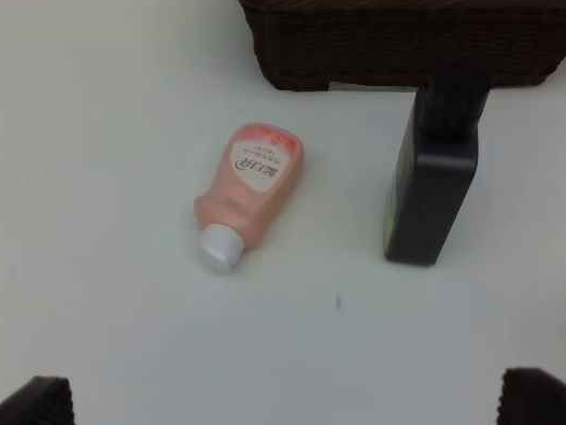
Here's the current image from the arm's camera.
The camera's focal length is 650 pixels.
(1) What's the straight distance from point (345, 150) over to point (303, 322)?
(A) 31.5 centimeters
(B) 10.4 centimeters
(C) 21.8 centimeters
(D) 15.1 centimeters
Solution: (D)
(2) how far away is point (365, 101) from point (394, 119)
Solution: 2.9 centimeters
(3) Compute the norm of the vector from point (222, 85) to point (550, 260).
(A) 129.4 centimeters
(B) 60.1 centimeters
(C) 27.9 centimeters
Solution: (C)
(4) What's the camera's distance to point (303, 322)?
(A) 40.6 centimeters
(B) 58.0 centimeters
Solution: (A)
